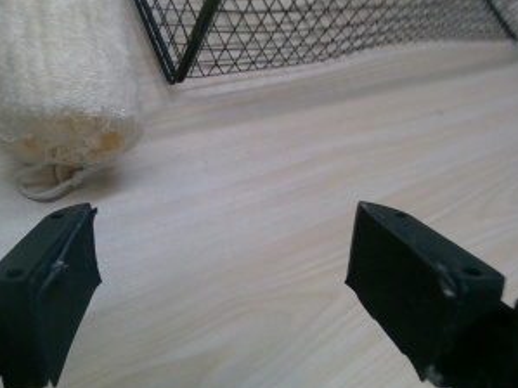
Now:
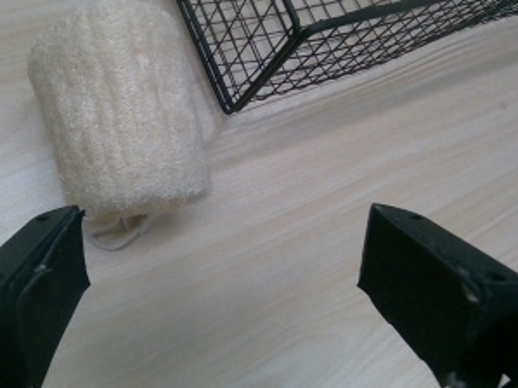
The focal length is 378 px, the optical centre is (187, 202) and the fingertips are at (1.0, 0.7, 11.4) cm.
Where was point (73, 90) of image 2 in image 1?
[4, 9]
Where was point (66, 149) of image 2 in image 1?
out of view
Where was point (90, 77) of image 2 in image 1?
out of view
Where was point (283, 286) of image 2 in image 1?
[224, 255]
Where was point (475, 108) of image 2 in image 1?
[415, 111]
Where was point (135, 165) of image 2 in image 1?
[57, 75]
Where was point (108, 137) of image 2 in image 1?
[33, 48]
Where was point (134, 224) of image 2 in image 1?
[67, 176]
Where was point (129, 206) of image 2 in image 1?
[48, 118]
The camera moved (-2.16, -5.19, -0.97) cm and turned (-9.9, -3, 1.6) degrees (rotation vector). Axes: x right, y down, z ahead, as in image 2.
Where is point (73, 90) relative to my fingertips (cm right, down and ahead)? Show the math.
In image 1: (4, 9)
Lens distortion: small
With the camera's turn undone = (4, 9) rotated by (9.9, 3, -1.6) degrees = (3, -70)
Shift in y = -70 - 90 = -160 px
Pixels from centre = -70 - 202 = -272 px
Depth = (focal length * move down - pixels from centre * move ahead) / shift = (378 * (-5.19) - (-272) * (-0.97)) / (-160) = (-1961.82 - 263.84) / (-160) = -2225.66 / (-160) = 13.9 cm
Right of the camera = (x - centre x) * depth / focal length = (73 - 187) * 13.9 / 378 = -4.2 cm
Down from the camera = (y - centre y) * depth / focal length = (90 - 202) * 13.9 / 378 = -4.1 cm
Offset = (right, down, depth) - fingertips = (-4.2, -4.1, 13.9) - (1.0, 0.7, 11.4) = (-5.2, -4.8, 2.5) cm
Between the fingers? no
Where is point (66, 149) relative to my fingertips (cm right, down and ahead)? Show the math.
In image 1: out of view, so can't triangulate
Depth: about 13.8 cm
Right of the camera = (x - centre x) * depth / focal length = (66 - 187) * 13.8 / 378 = -4.4 cm
Down from the camera = (y - centre y) * depth / focal length = (149 - 202) * 13.8 / 378 = -1.9 cm
Offset = (right, down, depth) - fingertips = (-4.4, -1.9, 13.8) - (1.0, 0.7, 11.4) = (-5.4, -2.6, 2.4) cm
Between the fingers? no
